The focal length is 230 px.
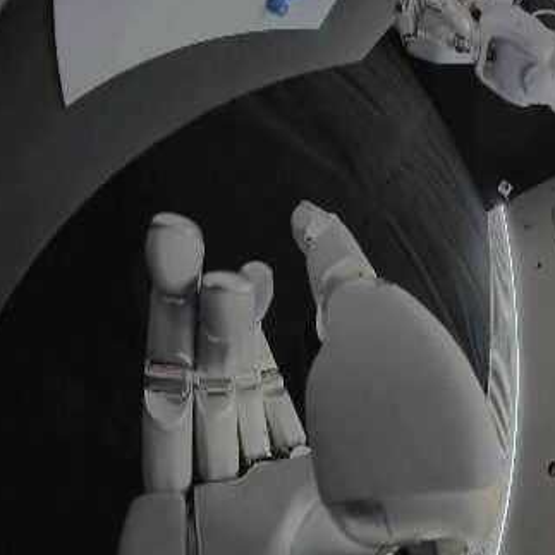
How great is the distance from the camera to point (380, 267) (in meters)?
0.935

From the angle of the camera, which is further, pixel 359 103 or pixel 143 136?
pixel 359 103

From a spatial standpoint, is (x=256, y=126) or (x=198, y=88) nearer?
(x=198, y=88)

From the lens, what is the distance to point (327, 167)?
3.109 ft

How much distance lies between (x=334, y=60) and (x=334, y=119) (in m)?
0.607

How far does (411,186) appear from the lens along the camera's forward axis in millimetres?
1279

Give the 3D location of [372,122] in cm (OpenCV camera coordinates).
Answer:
(54.4, -77.7, 125.3)

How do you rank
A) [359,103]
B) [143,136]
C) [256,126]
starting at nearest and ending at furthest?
[143,136] < [256,126] < [359,103]

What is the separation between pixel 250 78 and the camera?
340mm

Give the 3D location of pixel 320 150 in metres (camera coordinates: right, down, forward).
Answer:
(0.174, -0.446, 0.958)

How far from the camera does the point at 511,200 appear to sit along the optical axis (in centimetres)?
208.6

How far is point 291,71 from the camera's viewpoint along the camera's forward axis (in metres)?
0.420

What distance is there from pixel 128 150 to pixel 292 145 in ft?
2.446

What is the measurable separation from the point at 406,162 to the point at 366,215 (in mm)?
689

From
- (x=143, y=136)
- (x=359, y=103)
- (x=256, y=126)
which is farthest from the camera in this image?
(x=359, y=103)

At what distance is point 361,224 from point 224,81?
2.583 feet

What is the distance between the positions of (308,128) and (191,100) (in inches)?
31.53

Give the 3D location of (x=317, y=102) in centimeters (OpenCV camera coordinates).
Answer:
(17.3, -70.6, 105.1)

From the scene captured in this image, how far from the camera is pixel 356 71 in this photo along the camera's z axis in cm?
138.4

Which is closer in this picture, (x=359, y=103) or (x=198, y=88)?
(x=198, y=88)

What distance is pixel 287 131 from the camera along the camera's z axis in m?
0.893

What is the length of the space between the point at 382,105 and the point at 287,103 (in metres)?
0.896

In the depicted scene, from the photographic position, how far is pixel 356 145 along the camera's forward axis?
110.2 cm
